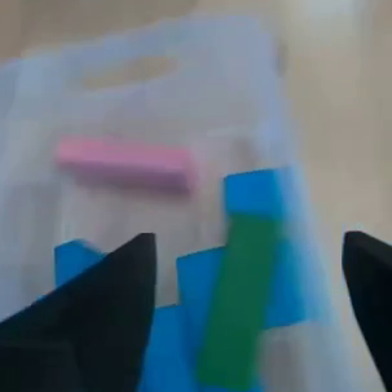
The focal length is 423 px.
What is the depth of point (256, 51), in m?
0.267
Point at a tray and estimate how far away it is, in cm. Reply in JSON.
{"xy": [14, 83], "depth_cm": 29.5}
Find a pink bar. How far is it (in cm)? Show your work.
Location: (123, 163)
Edges: (56, 157), (193, 172)
Apparent span = sqrt((193 - 56)^2 + (172 - 157)^2) = 138 px
Real span: about 7.4 cm
Distance from the camera = focal length * real span / apparent span = 423 * 7.4 / 138 = 22.7 cm
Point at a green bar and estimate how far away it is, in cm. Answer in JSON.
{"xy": [239, 295], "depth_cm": 17.8}
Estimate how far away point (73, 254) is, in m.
0.194
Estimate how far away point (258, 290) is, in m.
0.177
